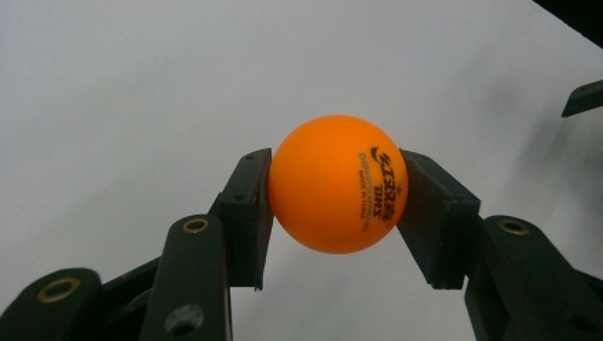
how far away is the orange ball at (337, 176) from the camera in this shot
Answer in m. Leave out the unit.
0.082
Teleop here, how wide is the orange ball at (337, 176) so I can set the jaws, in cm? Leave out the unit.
4.0
